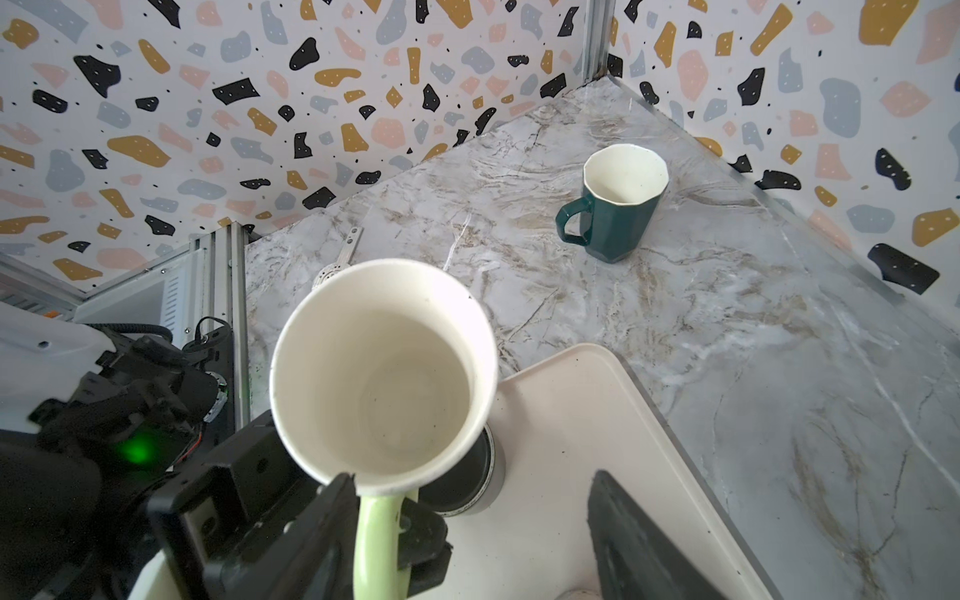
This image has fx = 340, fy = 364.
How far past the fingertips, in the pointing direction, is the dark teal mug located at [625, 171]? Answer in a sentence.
The approach depth from the fingertips to the dark teal mug located at [625, 171] is about 34.2 cm.

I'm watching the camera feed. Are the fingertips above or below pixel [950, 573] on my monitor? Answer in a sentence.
In the picture, the fingertips are above pixel [950, 573].

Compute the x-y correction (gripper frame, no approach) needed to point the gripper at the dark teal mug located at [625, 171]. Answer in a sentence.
The alignment correction needed for the dark teal mug located at [625, 171] in the gripper's own frame is 18.0 cm to the right and 3.4 cm up.

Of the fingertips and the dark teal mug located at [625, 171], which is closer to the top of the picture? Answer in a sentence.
The dark teal mug located at [625, 171] is closer to the top edge than the fingertips.

